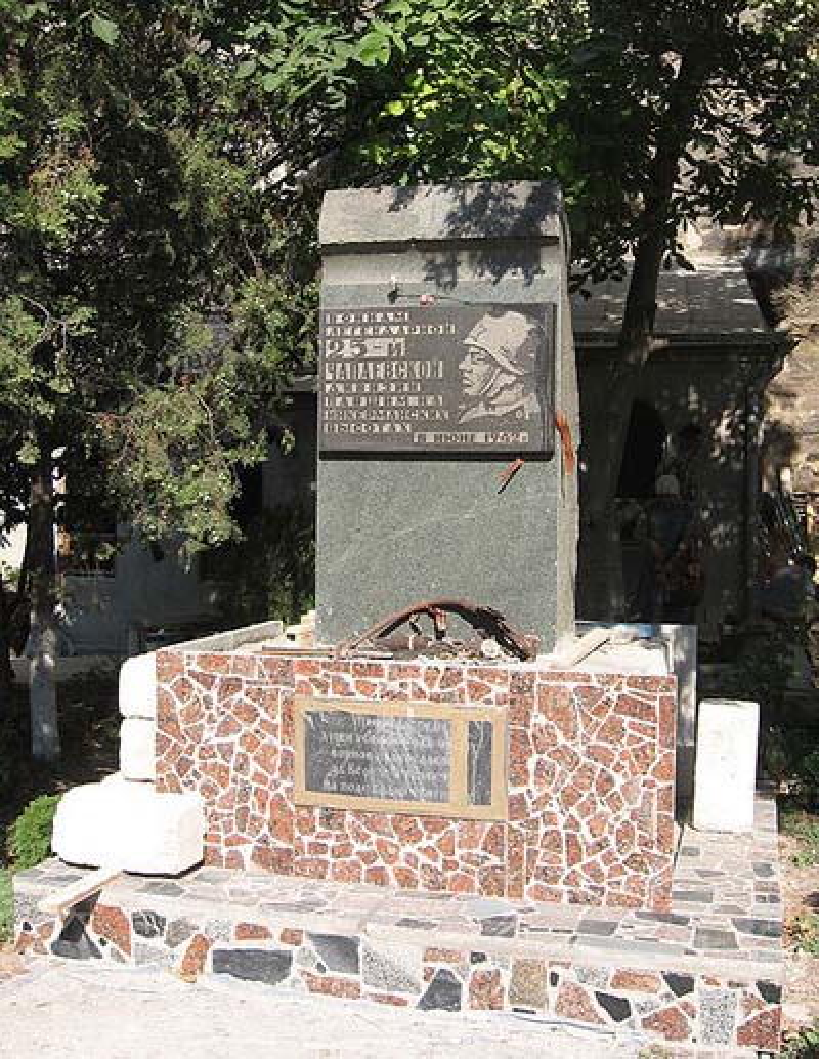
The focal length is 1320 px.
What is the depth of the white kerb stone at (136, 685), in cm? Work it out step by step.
Opposite edges: (138, 655), (138, 718)
Physical span ≈ 33.2 cm
Span in the image = 718 − 655 = 63 px
Distance = focal length × physical span / span in the image = 1320 × 33.2 / 63 = 695.6 cm
